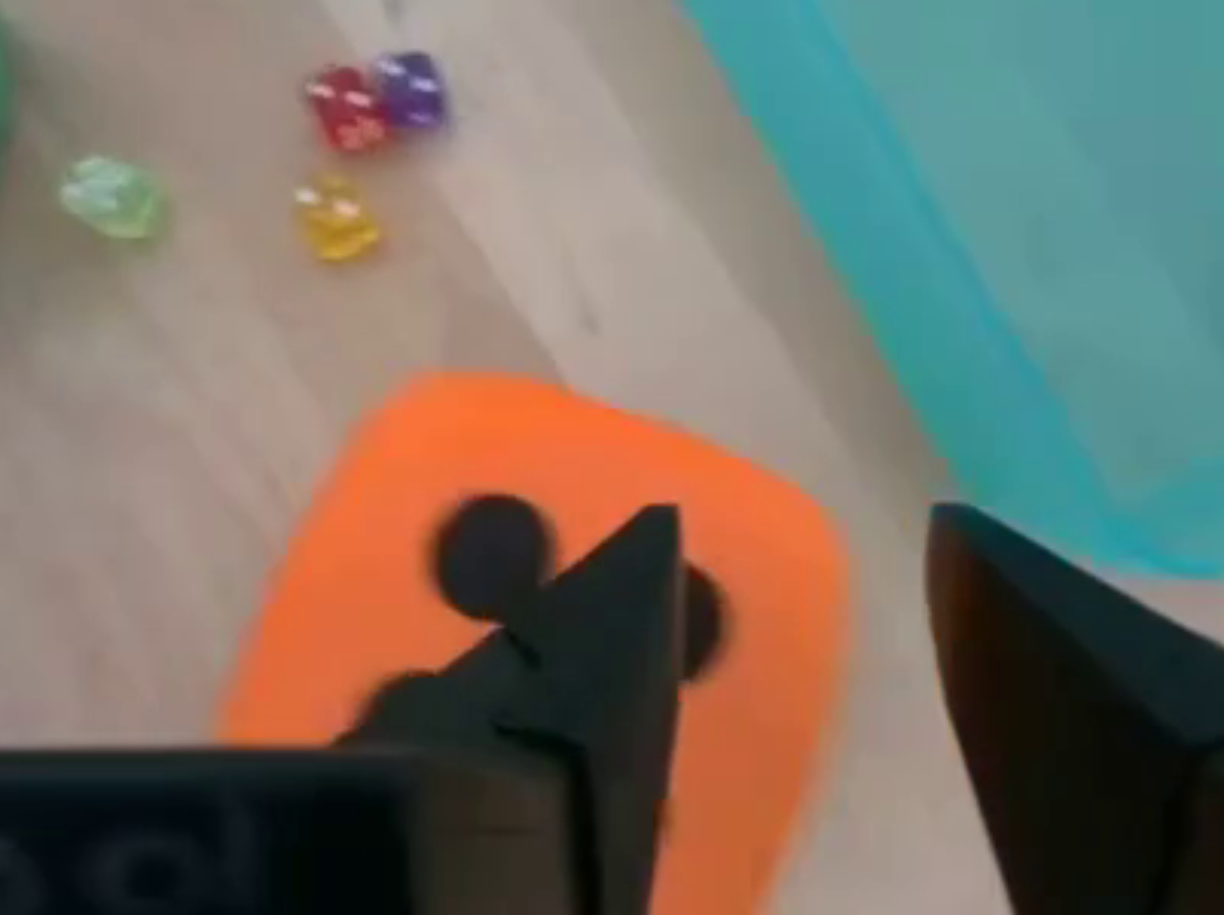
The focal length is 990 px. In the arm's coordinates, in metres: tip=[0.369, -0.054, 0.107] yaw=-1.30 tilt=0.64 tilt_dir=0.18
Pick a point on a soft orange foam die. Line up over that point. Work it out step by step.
Soft orange foam die: at (596, 471)
Where the gripper would land: (763, 570)
Offset right in the image: about -0.025 m
Offset up in the image: about 0.014 m
Image right, in the arm's axes = (cos(yaw), sin(yaw)) = (cos(-1.30), sin(-1.30)) = (0.267, -0.964)
Image up, in the arm's axes = (-sin(yaw), cos(yaw)) = (0.964, 0.267)
Move = offset right * image right + offset up * image up = -0.025 * (0.267, -0.964) + 0.014 * (0.964, 0.267) = (0.007, 0.028) m
Target = tip + move = (0.369, -0.054) + (0.007, 0.028) = (0.376, -0.026) m
Distance to move = sqrt(0.007^2 + 0.028^2) = 0.029 m
Already lined up (within 0.02 m)? 0.029 >= 0.02, so no
